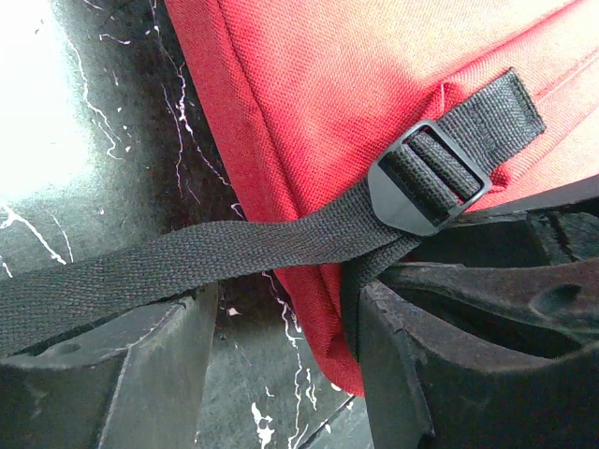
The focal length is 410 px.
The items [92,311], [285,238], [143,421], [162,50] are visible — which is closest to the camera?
[143,421]

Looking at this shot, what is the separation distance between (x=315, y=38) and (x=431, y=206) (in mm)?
65

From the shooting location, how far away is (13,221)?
140mm

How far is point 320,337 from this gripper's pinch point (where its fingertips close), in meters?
0.029

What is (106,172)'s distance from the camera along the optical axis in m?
0.165

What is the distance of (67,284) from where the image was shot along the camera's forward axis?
0.327 ft

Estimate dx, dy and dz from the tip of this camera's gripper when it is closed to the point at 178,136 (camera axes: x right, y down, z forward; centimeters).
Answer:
(-5.1, -6.1, 4.0)

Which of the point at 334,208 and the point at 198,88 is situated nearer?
the point at 334,208

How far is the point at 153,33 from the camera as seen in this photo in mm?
182

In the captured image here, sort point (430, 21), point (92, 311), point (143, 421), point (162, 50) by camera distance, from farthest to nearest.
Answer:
point (162, 50) → point (430, 21) → point (92, 311) → point (143, 421)

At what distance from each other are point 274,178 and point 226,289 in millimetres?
89

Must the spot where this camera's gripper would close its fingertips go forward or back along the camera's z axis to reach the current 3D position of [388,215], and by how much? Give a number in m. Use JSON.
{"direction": "back", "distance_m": 0.021}

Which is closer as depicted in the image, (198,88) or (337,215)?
(337,215)

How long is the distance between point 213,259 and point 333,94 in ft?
0.219

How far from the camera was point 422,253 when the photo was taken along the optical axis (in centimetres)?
14.3

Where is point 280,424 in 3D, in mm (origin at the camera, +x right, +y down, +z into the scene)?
(-11, 114, 229)

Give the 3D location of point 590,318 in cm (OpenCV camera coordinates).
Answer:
(5.0, 1.6, 6.9)

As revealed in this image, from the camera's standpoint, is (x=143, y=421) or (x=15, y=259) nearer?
(x=143, y=421)

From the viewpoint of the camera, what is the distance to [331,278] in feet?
0.455

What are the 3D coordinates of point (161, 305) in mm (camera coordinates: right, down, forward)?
(-35, 21, 102)

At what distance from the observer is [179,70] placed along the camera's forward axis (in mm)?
191

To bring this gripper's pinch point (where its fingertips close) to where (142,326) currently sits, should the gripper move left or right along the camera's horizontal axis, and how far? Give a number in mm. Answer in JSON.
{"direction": "left", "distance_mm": 28}

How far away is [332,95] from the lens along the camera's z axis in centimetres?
13.3

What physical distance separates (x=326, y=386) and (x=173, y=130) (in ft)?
0.593

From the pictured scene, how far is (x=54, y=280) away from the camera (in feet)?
0.327

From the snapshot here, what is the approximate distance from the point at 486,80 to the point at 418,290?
0.082m
